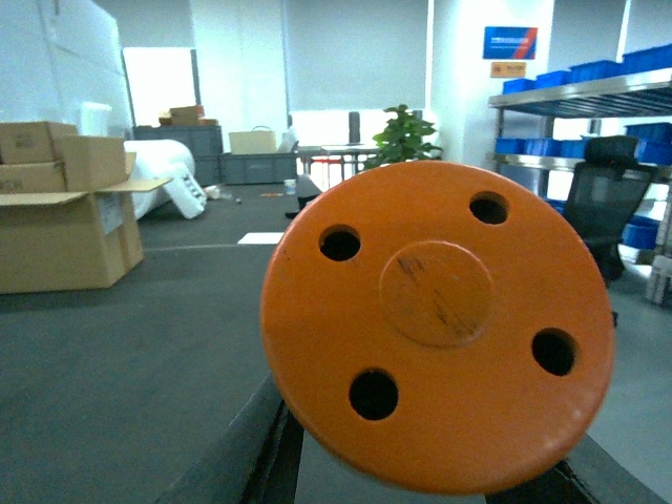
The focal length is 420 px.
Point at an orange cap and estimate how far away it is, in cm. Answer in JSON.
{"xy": [437, 326], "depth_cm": 7.2}
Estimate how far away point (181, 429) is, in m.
0.570
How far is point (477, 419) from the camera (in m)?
0.068
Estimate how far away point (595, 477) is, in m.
0.067
